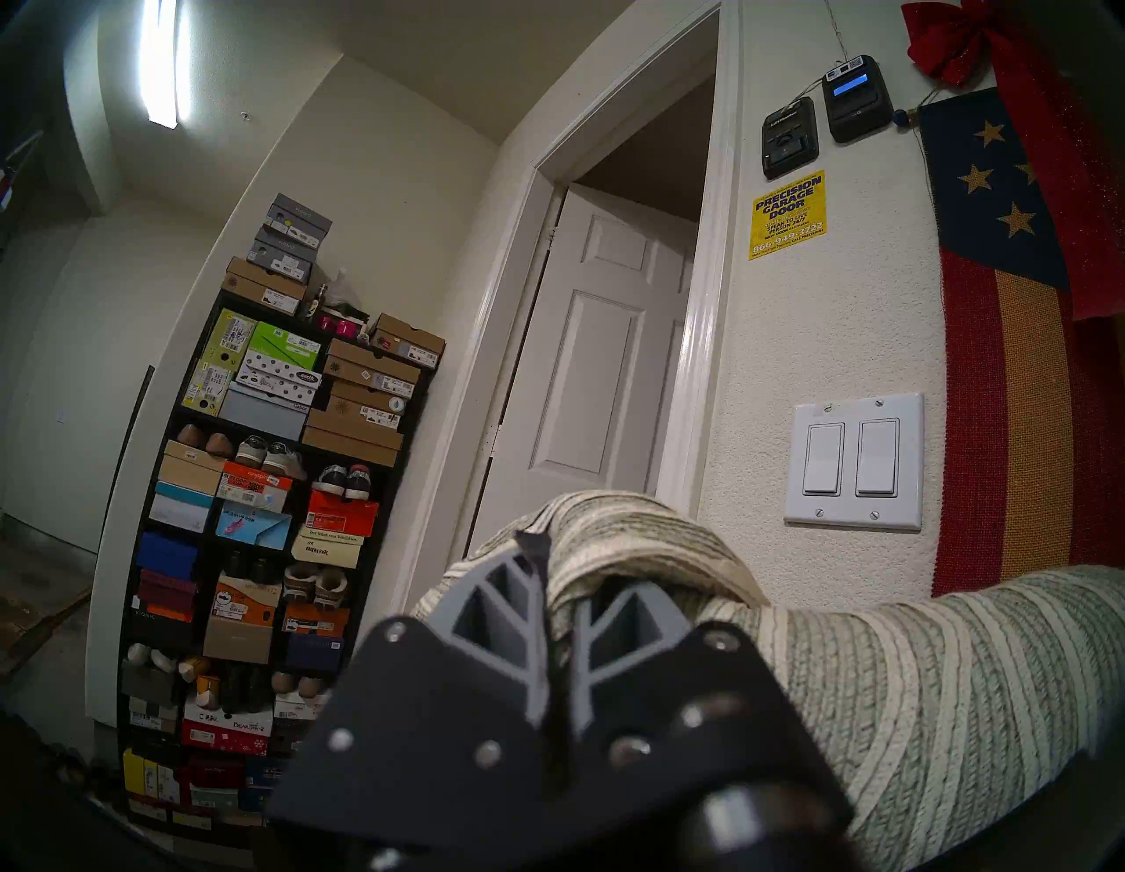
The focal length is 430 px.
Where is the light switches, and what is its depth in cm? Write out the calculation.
Position in the image: (851, 464)
Endpoints: (789, 460), (923, 463)
Size in pixels = √((923 - 789)² + (463 - 460)²) = 134 px
Real size ≈ 11.1 cm
Distance = focal length × real size / size in pixels = 430 × 11.1 / 134 = 35.6 cm
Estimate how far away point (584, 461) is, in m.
1.262
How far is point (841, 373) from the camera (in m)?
0.380
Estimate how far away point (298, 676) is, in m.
1.205
